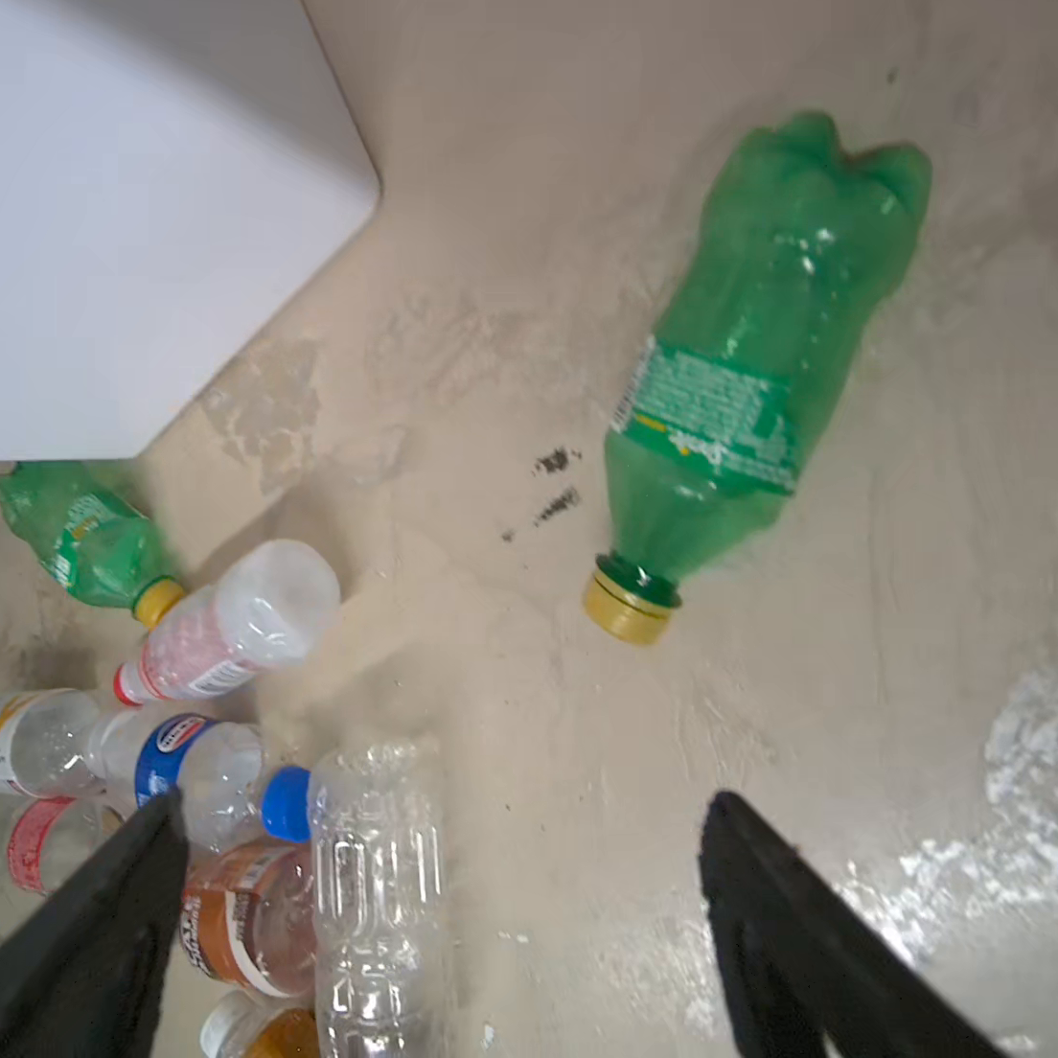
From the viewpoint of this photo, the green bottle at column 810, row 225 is 184 mm away.
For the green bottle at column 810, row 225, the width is 57 mm.
